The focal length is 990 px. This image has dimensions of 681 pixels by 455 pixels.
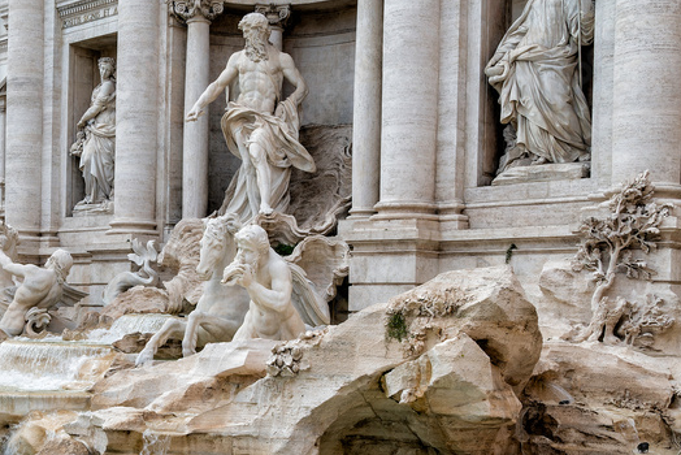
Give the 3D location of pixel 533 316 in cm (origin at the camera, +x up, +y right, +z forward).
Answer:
(-72, 154, 816)

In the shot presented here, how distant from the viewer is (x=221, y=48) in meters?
18.1

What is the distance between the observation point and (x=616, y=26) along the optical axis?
1192cm

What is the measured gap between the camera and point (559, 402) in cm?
951

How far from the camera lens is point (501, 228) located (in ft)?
42.2

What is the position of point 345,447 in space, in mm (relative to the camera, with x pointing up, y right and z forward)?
(-1940, 40, 8681)

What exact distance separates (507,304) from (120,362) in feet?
16.4

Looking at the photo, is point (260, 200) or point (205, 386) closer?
point (205, 386)

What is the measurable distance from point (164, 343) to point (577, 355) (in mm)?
4686

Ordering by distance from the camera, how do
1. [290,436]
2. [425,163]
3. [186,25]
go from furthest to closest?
[186,25] → [425,163] → [290,436]

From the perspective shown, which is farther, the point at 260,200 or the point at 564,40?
the point at 260,200

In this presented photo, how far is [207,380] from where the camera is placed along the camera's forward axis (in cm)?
876

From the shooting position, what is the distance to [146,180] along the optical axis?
1735cm

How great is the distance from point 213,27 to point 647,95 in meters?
8.81

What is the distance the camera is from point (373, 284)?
43.9ft

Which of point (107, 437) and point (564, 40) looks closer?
point (107, 437)

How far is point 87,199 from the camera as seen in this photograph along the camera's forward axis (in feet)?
62.7

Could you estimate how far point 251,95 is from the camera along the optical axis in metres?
15.5

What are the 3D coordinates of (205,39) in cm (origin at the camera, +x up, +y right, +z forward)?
(322, -233, 1724)

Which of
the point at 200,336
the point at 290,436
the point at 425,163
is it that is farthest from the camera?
the point at 425,163

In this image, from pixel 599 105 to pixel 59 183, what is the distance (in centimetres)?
1133

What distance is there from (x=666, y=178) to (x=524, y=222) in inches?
74.8

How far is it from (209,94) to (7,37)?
7.36 meters
